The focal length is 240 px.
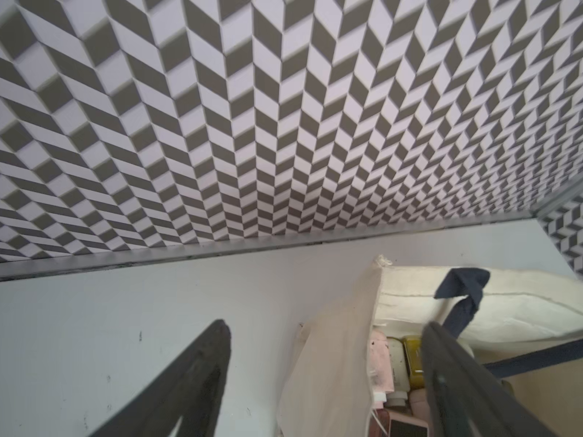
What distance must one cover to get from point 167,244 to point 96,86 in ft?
0.836

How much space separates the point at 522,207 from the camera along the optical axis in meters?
0.629

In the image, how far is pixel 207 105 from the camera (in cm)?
25.8

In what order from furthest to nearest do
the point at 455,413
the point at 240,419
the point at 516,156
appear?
the point at 516,156 > the point at 240,419 > the point at 455,413

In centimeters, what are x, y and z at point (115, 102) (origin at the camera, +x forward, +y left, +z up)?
(24.0, 16.7, 10.3)

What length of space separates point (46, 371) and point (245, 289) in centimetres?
26.2

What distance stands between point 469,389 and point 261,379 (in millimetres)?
346

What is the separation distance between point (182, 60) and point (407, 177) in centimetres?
36.7

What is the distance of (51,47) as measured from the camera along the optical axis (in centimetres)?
20.4

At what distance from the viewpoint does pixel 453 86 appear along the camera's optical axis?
299 millimetres

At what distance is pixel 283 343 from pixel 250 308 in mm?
74

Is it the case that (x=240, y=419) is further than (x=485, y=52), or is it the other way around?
(x=240, y=419)

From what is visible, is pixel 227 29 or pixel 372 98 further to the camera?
pixel 372 98

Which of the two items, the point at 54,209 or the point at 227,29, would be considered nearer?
the point at 227,29

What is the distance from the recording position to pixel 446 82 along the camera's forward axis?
0.958 feet

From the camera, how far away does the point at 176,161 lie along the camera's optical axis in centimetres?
30.2

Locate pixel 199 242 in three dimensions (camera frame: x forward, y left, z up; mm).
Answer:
(442, 162, -41)

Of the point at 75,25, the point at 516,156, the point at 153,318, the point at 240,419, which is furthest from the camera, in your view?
the point at 516,156

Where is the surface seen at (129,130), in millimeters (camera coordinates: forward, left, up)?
(263, 168, 86)

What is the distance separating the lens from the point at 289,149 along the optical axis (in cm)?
31.9

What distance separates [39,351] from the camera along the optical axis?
33.0 centimetres

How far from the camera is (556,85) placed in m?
0.332

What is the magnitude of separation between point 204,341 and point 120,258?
0.415 meters
